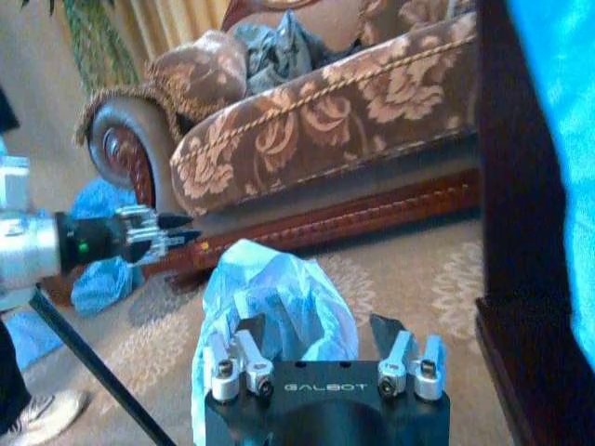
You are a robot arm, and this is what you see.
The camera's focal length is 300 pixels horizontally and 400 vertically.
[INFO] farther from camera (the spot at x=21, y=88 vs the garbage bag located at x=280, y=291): The spot at x=21, y=88.
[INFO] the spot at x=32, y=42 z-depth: 215.3 cm.
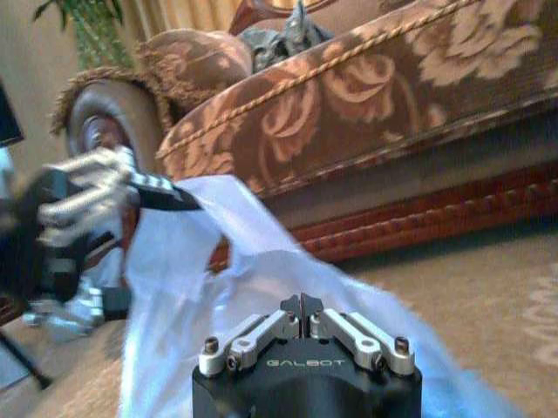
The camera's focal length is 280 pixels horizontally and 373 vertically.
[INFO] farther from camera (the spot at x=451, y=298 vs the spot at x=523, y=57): The spot at x=451, y=298.
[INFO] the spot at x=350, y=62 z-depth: 57.9 cm.
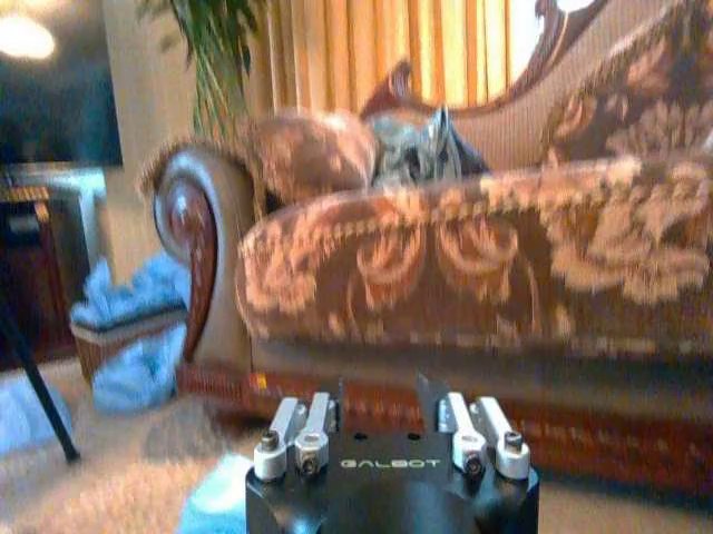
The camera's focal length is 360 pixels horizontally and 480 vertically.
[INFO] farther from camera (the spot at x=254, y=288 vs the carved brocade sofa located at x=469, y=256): The spot at x=254, y=288.
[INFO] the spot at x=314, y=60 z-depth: 230.7 cm.
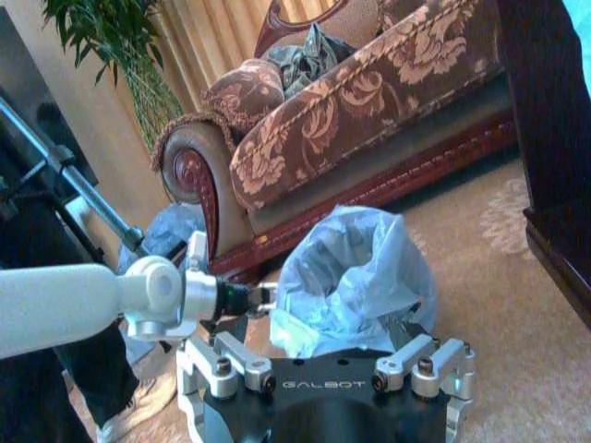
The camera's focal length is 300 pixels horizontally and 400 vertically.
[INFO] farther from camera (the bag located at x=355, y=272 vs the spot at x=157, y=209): The spot at x=157, y=209.
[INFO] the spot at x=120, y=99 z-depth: 269.6 cm.
